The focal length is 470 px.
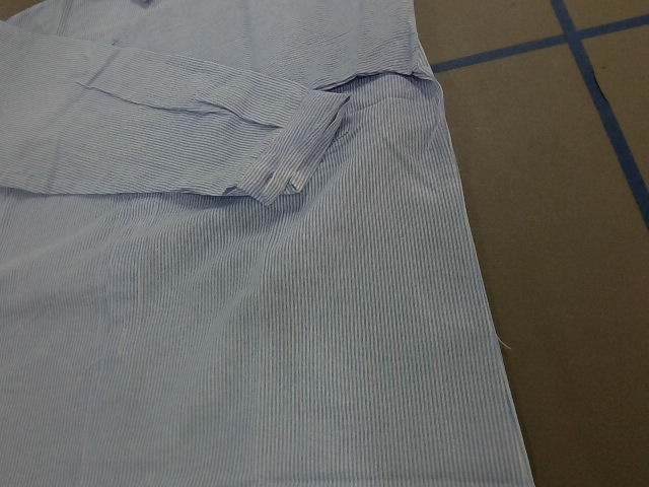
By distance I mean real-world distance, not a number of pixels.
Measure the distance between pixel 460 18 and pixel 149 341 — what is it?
0.372m

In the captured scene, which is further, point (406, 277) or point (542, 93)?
point (542, 93)

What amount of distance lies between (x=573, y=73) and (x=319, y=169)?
0.209m

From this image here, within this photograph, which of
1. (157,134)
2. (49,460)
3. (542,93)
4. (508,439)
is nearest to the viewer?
(508,439)

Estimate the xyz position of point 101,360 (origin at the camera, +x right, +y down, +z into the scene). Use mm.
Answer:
(-166, 88, 348)

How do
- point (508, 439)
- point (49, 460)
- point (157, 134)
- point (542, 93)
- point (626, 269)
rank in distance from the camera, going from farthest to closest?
point (157, 134)
point (542, 93)
point (49, 460)
point (626, 269)
point (508, 439)

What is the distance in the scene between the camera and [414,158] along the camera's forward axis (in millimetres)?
359

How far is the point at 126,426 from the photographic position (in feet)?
1.059

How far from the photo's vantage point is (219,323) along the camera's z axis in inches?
13.26

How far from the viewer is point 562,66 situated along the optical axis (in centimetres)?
36.6

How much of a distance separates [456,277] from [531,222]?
0.064m

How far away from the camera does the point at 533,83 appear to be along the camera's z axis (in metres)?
0.365

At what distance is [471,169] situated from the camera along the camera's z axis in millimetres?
347

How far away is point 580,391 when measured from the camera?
271mm

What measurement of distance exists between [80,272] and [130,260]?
0.046 meters

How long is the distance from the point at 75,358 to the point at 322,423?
0.650ft

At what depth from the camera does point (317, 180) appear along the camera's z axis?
0.373 metres

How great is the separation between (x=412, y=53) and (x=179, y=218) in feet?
0.776

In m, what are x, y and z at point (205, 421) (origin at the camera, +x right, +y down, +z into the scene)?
(-0.080, 0.120, 0.312)

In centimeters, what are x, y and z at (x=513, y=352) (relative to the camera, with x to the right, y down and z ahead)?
(11.5, 6.8, 28.8)

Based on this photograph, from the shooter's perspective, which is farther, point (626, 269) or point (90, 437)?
point (90, 437)

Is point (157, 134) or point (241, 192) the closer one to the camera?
point (241, 192)

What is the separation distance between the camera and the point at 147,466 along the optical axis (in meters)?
0.308
